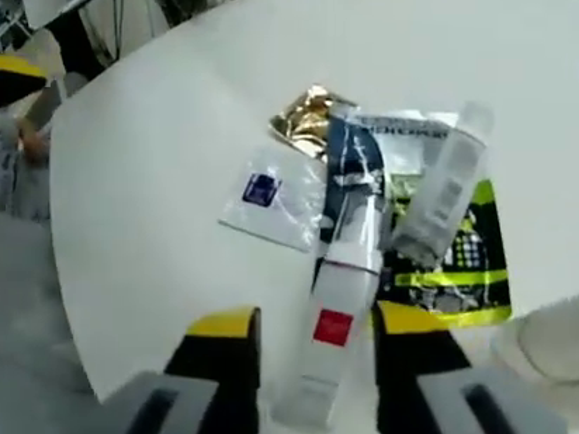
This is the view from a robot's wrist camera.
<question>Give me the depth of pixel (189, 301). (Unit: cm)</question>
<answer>The camera is 17.0 cm from pixel (189, 301).</answer>
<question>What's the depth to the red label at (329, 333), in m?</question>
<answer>Looks like 0.123 m.</answer>
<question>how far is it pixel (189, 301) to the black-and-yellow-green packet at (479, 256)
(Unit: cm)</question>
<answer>I'd say 17.7 cm.</answer>
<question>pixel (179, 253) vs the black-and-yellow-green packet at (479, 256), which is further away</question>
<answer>I think pixel (179, 253).</answer>
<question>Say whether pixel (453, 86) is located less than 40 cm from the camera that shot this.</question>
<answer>yes</answer>
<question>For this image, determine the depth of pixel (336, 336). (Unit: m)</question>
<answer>Roughly 0.122 m from the viewpoint.</answer>
